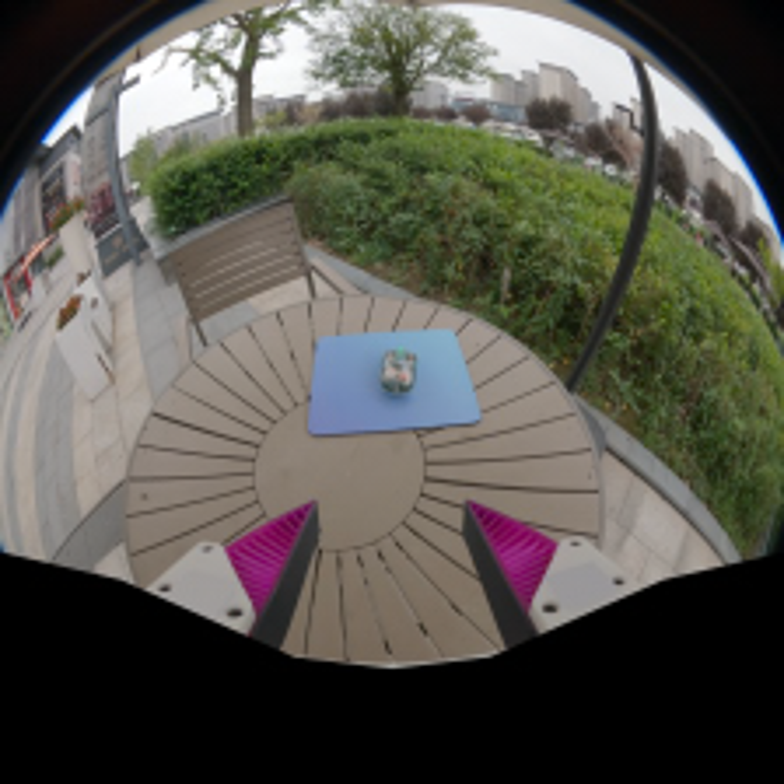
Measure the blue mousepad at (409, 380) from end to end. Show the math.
True span ≈ 25.8 cm
Endpoints: (314, 386), (467, 377)
Apparent span = √((467 - 314)² + (386 - 377)²) = 153 px
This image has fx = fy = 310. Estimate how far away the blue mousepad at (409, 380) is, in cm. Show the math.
Distance from the camera = focal length · true span / apparent span = 310 · 25.8 / 153 = 52.3 cm
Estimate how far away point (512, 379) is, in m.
0.509
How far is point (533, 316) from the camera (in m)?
1.511
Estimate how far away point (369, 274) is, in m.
2.105
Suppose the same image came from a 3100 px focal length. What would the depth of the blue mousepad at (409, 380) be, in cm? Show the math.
Distance from the camera = focal length · true span / apparent span = 3100 · 25.8 / 153 = 522.7 cm
